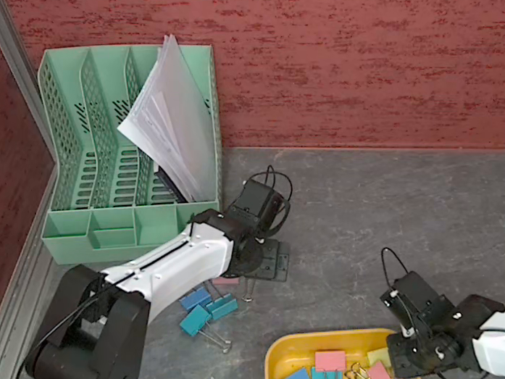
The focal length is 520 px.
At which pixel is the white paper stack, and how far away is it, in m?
(172, 113), 0.950 m
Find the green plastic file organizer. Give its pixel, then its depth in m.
(108, 189), 1.134 m
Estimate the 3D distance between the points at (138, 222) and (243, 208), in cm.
35.5
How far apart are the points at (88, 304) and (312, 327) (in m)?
0.507
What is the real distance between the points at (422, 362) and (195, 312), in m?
0.415
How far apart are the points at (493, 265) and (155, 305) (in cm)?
74.4
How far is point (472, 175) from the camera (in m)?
1.198
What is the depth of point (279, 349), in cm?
86.4
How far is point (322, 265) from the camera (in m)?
1.038
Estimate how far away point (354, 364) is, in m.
0.876
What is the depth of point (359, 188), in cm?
116.9
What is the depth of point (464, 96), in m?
1.154
